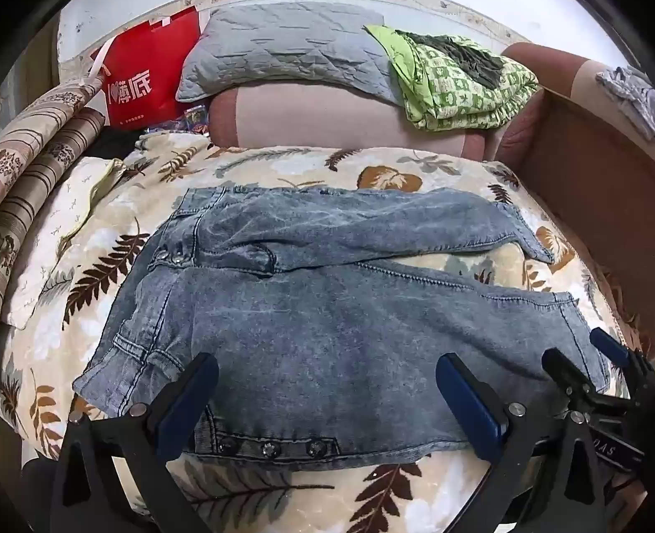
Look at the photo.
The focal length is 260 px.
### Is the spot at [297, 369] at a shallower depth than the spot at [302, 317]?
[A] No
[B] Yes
[B]

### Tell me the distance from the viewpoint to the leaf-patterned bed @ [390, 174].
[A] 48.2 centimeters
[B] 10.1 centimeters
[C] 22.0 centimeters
[A]

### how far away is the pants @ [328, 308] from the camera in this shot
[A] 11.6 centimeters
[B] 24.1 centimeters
[B]

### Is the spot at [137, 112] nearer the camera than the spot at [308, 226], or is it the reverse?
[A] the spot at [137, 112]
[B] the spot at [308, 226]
[B]

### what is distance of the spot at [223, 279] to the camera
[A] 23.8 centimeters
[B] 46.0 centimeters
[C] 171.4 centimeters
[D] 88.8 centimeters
[A]

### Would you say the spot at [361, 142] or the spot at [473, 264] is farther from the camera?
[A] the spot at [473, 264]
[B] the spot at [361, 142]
[B]

